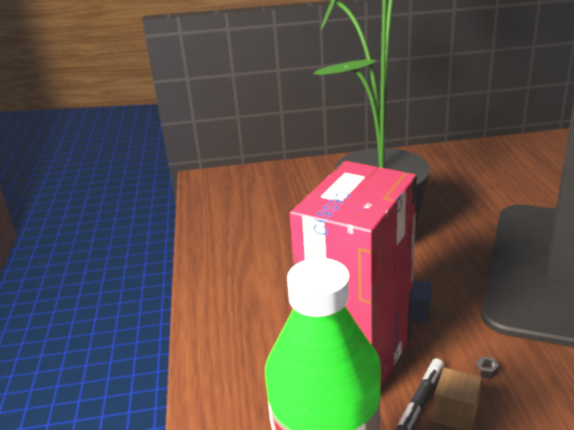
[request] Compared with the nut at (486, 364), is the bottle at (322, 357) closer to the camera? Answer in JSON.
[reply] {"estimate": true}
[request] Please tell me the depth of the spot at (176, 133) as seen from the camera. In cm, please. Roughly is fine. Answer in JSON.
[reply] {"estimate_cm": 85}
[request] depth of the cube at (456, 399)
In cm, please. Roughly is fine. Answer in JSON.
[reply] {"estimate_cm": 47}
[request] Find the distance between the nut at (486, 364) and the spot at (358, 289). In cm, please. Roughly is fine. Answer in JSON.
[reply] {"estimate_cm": 15}
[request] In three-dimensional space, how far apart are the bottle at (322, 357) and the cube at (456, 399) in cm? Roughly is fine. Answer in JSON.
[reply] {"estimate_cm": 19}
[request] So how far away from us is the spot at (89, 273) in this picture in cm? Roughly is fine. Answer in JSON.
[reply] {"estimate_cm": 178}
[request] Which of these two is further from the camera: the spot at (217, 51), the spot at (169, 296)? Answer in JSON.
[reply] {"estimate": "spot at (169, 296)"}
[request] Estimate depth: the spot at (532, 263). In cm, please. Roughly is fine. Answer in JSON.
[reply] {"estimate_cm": 63}
